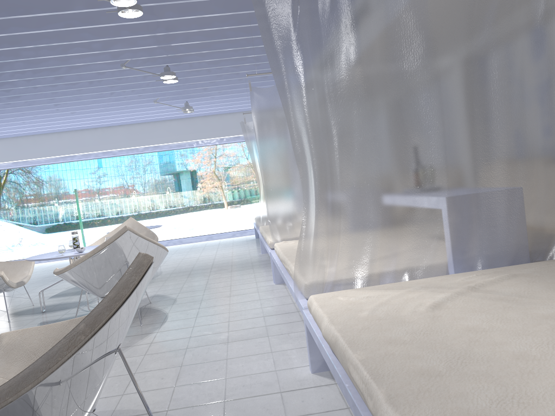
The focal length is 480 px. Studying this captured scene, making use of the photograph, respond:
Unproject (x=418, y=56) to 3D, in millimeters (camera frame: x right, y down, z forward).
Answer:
(681, -733, 2327)

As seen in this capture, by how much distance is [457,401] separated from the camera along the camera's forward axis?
3.40ft

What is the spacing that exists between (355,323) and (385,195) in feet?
2.80

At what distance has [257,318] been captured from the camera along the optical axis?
3394 millimetres

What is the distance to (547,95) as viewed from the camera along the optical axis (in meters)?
2.44

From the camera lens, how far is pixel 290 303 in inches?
146

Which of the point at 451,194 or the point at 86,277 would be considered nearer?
the point at 451,194

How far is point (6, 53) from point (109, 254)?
2564 millimetres

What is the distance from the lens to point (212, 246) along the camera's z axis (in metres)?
8.53

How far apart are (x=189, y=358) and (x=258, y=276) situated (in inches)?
91.1

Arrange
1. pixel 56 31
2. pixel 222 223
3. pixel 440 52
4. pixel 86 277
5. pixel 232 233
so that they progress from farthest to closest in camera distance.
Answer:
pixel 222 223 > pixel 232 233 > pixel 56 31 > pixel 86 277 > pixel 440 52

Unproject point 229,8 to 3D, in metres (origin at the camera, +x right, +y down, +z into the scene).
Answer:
(-0.42, -1.73, 4.17)

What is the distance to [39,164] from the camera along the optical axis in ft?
30.5

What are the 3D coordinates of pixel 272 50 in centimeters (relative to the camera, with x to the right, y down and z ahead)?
(-2, -76, 232)

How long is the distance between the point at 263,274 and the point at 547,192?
10.3 feet

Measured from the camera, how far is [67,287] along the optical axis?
19.2 feet

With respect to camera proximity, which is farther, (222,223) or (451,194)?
(222,223)

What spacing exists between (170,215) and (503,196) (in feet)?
31.0

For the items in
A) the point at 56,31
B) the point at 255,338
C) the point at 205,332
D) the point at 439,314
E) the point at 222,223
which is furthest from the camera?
the point at 222,223

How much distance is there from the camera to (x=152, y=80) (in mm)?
6183

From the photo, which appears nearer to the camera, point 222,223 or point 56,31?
point 56,31

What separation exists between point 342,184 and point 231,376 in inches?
43.4

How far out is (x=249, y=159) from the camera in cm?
1126
